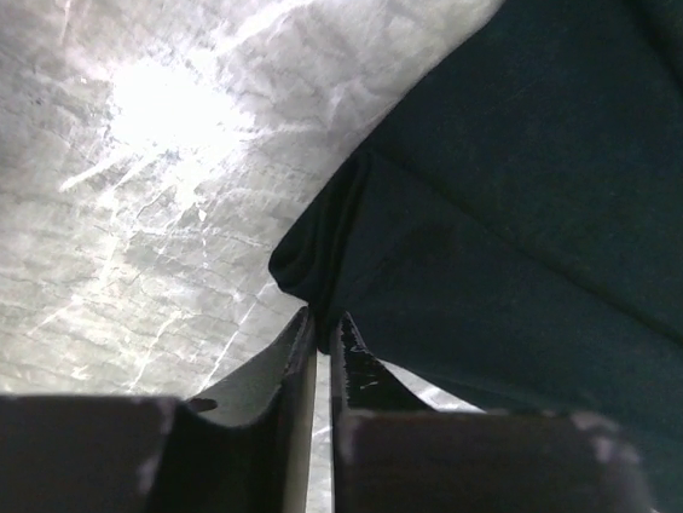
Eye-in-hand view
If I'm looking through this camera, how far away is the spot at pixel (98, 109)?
about 12.5 cm
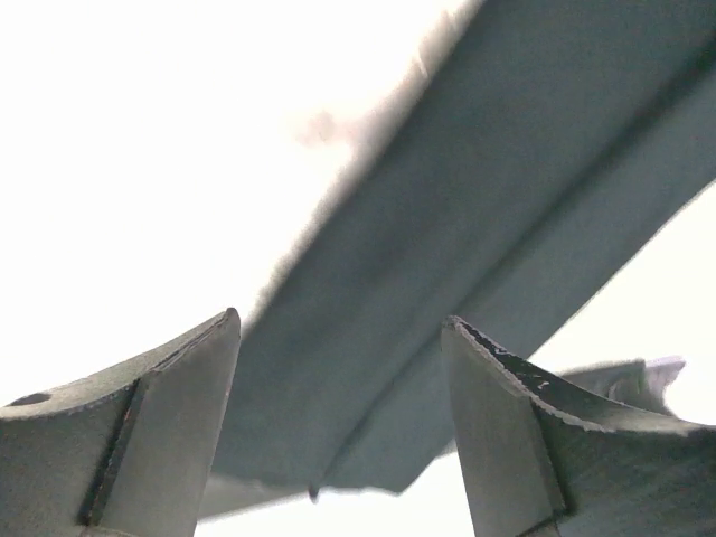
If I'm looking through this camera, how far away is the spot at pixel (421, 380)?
about 34.8 cm
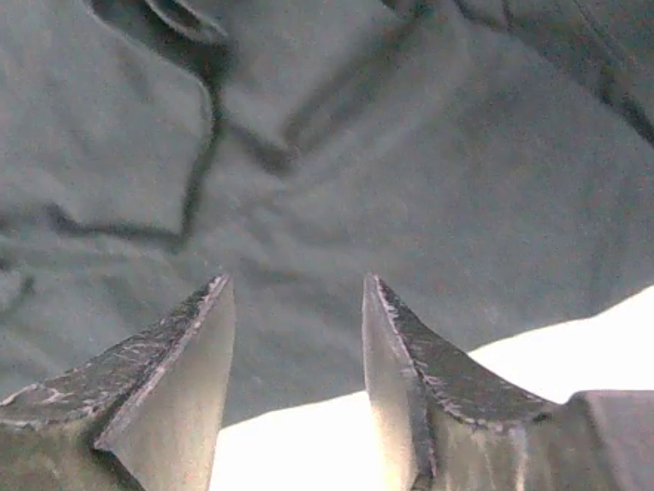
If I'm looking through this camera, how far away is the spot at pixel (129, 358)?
about 9.3 cm
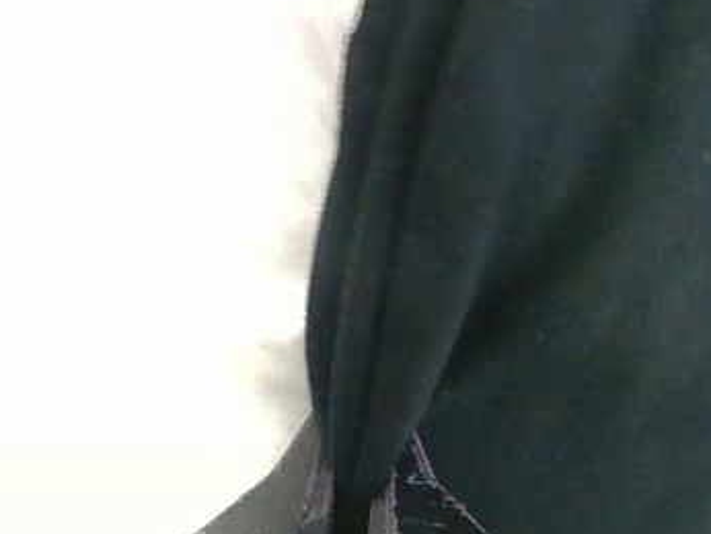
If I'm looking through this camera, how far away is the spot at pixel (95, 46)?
about 14.8 cm
